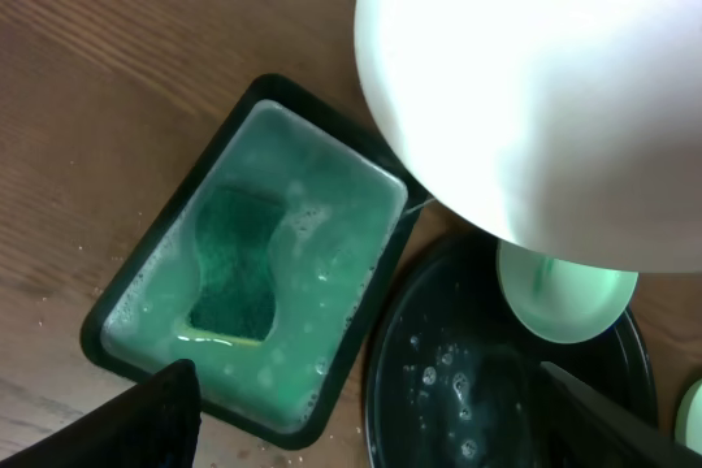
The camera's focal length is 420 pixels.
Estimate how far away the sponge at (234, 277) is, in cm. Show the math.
True size ≈ 12.2 cm
Opposite edges: (229, 339), (242, 190)
Apparent size = sqrt((242 - 229)^2 + (339 - 190)^2) = 150 px
Depth = focal length * true size / apparent size = 420 * 12.2 / 150 = 34.2 cm
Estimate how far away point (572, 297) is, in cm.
47.6
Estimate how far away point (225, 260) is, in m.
0.341
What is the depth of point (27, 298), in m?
0.302
